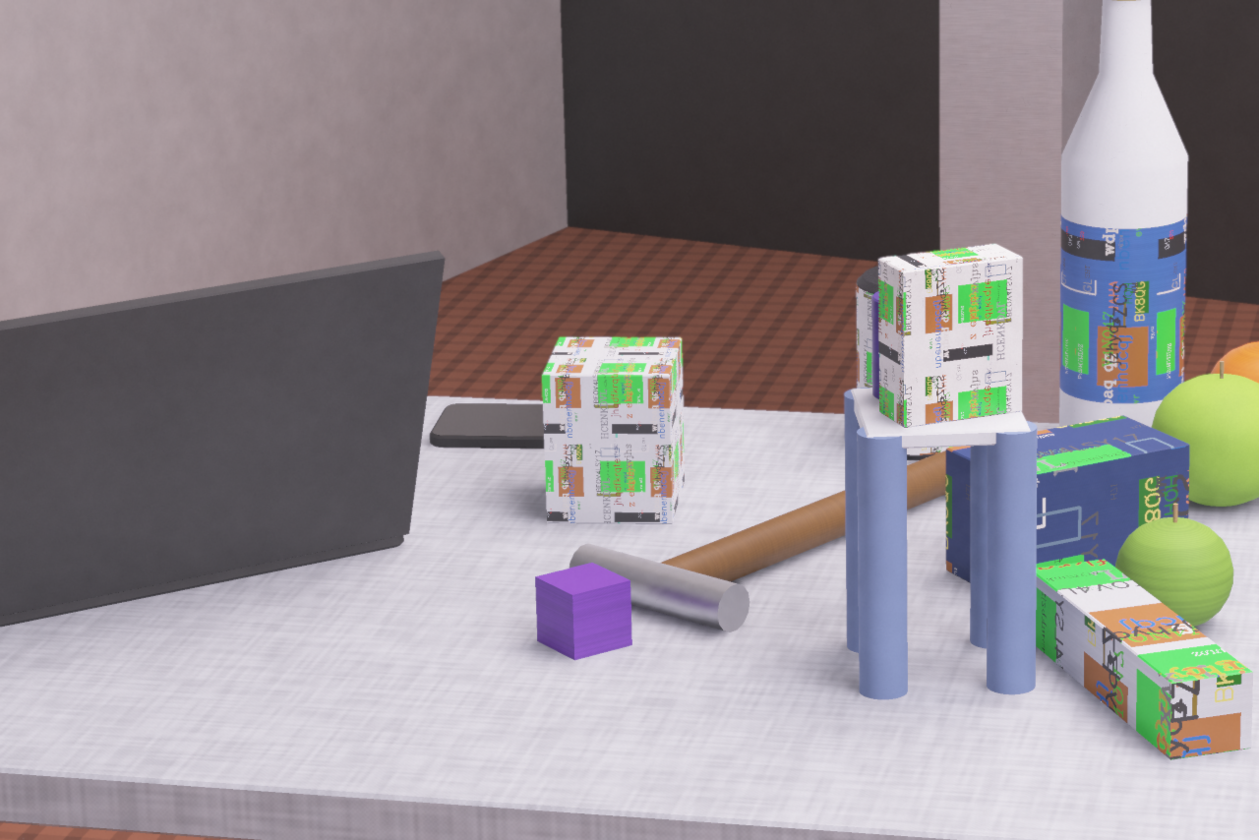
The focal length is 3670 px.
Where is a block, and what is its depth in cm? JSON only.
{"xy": [583, 611], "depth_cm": 195.0}
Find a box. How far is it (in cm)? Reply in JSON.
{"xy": [950, 334], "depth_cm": 185.4}
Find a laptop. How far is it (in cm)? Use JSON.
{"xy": [211, 433], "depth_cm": 202.2}
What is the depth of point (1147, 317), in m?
2.222
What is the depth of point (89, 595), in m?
2.045
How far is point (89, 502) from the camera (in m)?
2.007
